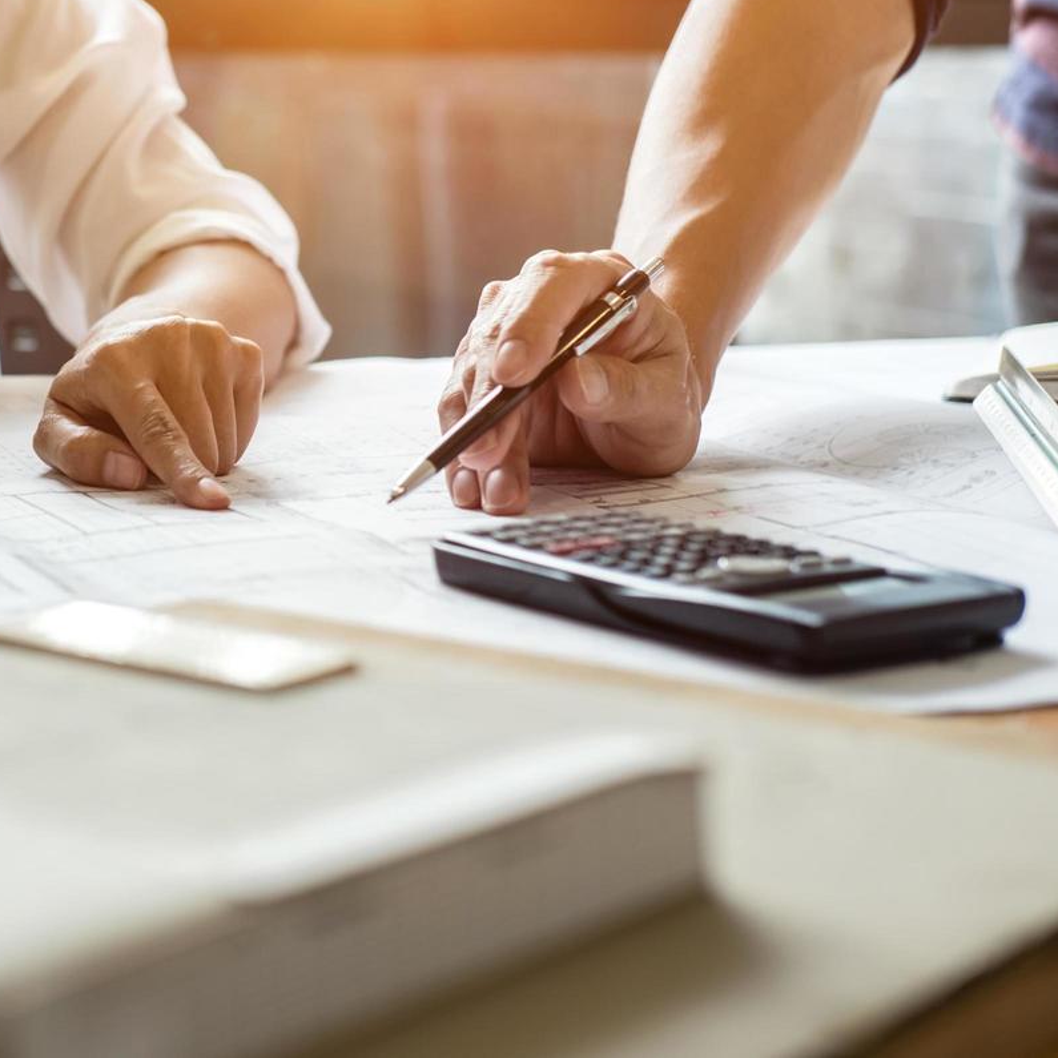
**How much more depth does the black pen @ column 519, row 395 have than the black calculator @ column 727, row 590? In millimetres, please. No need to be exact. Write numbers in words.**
One hundred sixty-two millimetres

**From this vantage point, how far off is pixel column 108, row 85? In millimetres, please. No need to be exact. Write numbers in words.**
One thousand two hundred seventy-seven millimetres

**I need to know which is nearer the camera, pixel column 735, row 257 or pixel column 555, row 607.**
Pixel column 555, row 607

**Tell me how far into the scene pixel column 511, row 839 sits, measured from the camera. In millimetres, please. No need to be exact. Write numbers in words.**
Five hundred sixty-seven millimetres

